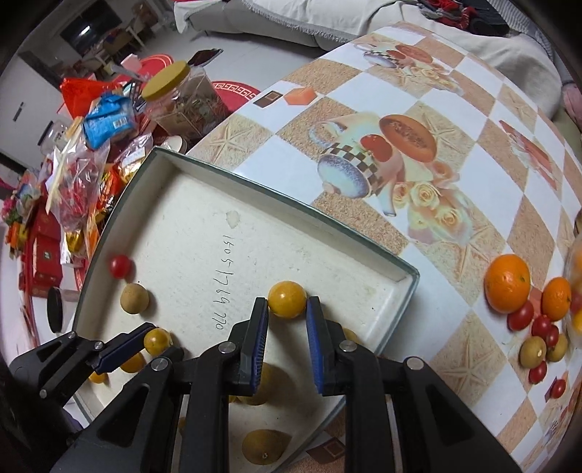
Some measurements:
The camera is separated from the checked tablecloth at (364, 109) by 156 millimeters.
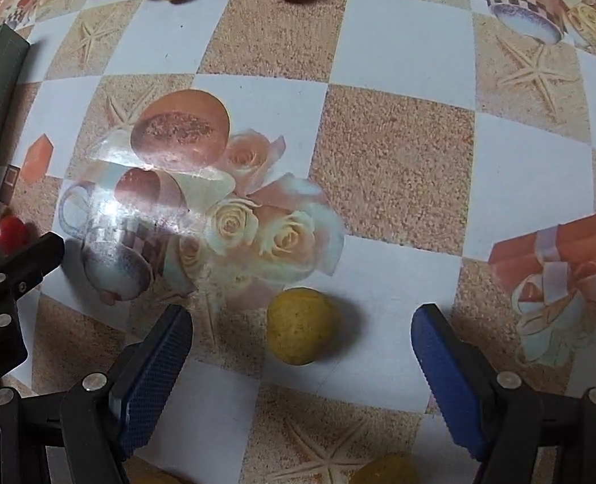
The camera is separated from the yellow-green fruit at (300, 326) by 110 millimeters.
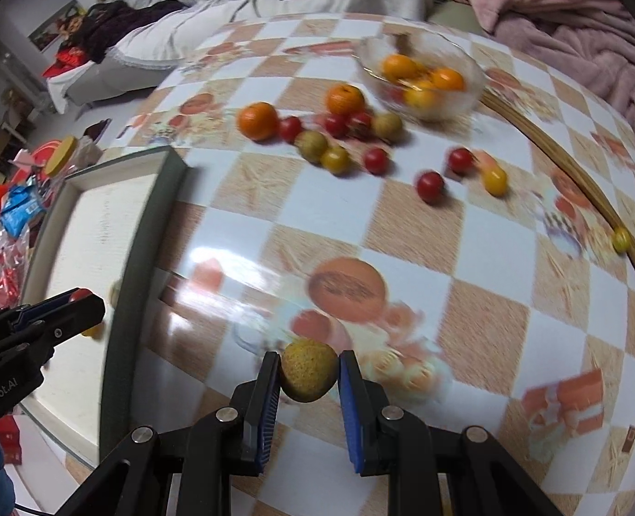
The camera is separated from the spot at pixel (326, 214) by 205 millimeters.
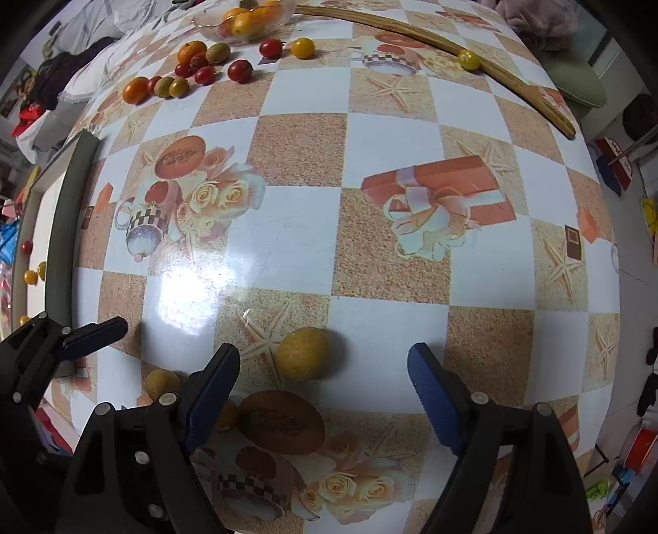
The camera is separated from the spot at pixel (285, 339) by 119 millimeters.
